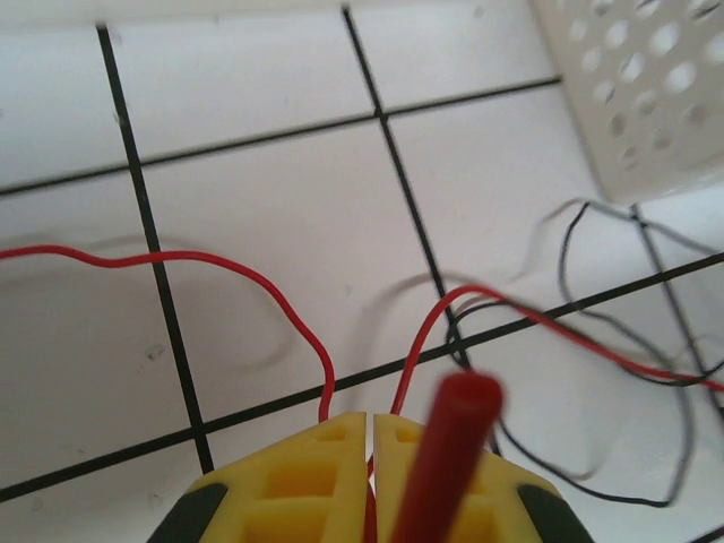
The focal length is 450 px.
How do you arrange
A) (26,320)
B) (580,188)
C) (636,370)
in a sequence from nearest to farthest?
(26,320)
(636,370)
(580,188)

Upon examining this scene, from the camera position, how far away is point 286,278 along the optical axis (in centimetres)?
16.7

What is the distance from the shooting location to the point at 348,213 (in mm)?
177

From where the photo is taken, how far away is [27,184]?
0.523 ft

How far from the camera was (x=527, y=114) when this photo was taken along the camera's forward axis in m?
0.200

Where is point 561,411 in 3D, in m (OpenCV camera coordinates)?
(0.079, 0.054, 0.174)

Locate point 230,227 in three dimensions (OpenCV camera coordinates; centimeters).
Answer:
(-4.9, -1.7, 16.8)

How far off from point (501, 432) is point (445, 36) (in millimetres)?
171

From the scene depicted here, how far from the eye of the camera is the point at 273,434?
15.6 centimetres

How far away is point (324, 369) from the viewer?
16.3 centimetres

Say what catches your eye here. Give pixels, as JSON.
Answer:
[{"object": "black cable", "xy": [588, 339]}, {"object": "thin red cable", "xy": [221, 263]}]

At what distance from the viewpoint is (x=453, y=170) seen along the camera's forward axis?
0.188 m

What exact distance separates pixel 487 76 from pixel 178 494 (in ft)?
0.680

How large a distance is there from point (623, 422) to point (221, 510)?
0.173m

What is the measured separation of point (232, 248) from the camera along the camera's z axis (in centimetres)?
16.7

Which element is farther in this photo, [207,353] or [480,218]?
[480,218]

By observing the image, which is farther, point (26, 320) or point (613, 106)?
point (613, 106)

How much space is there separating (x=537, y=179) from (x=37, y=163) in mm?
197
